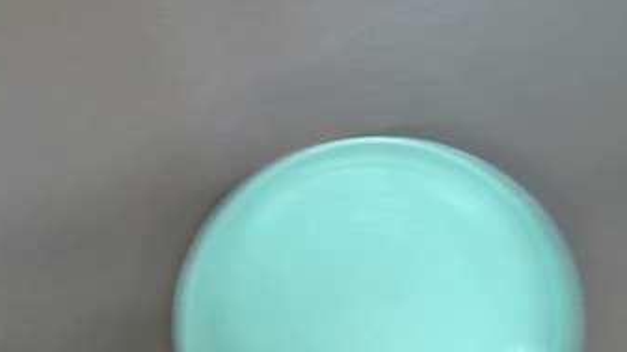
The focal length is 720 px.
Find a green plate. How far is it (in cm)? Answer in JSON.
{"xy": [380, 323], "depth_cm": 38.3}
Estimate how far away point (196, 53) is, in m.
0.369
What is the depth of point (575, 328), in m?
0.353
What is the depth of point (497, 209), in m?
0.359
